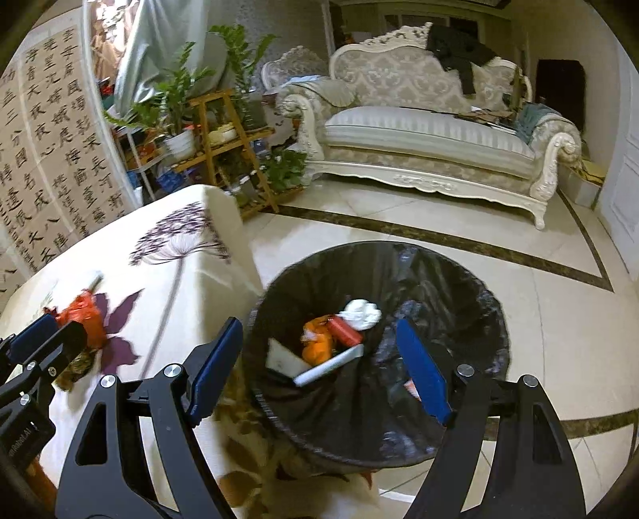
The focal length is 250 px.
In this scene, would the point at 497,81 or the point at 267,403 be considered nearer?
the point at 267,403

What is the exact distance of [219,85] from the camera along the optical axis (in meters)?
1.221

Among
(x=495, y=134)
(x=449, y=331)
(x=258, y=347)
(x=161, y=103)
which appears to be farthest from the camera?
(x=495, y=134)

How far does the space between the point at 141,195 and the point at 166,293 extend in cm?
105.0

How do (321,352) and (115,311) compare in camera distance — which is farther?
(321,352)

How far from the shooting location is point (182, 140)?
942 mm

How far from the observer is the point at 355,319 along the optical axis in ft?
1.005

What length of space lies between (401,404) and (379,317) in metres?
0.130

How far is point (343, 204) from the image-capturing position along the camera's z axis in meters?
1.426

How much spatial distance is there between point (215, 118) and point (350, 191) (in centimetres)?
92.4

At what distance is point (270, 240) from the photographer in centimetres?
126.1

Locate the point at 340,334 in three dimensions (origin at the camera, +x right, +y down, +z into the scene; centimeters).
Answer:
(2.5, 9.8, 30.5)

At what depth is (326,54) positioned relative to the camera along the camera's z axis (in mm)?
3296

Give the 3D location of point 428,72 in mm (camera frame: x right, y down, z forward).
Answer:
(790, -1357, 1287)

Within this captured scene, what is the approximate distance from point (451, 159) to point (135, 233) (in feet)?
4.495

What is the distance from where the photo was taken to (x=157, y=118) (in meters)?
0.888

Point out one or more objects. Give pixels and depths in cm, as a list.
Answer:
- wooden plant stand (210, 152): 102.4 cm
- cream sofa (431, 132): 108.0 cm
- black-lined trash bin (439, 280): 29.2 cm
- white wad (362, 313): 30.8 cm

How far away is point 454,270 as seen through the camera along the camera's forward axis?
0.907 feet
